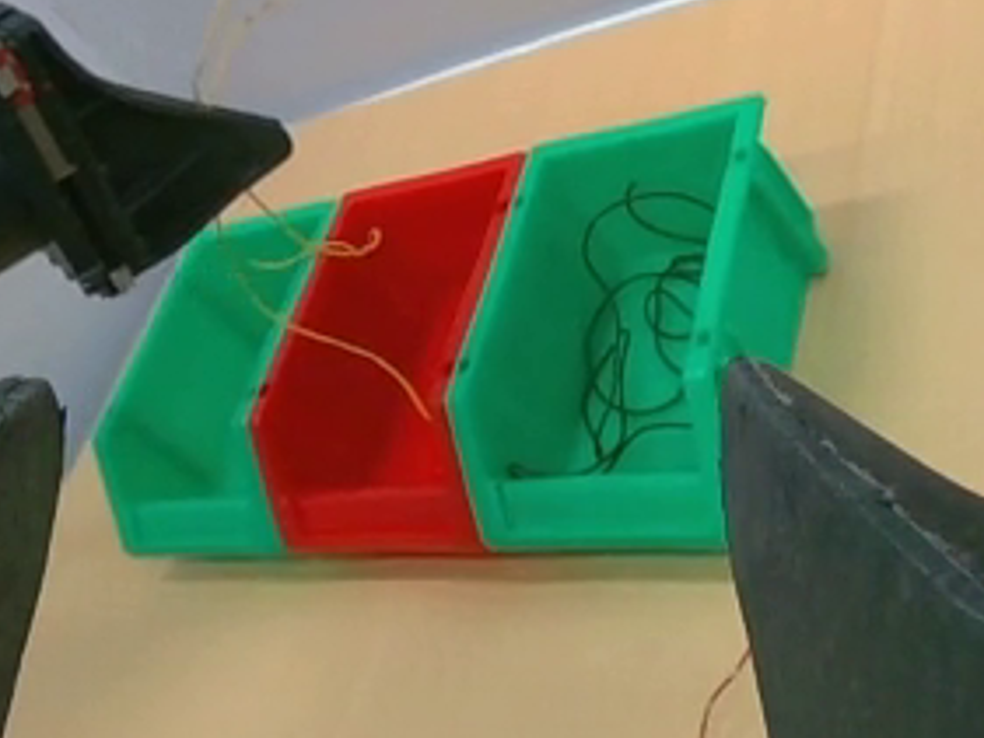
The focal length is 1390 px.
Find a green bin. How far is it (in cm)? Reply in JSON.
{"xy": [663, 253], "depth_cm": 64.7}
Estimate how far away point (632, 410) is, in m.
0.607
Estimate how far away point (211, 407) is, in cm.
76.4
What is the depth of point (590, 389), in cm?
63.0
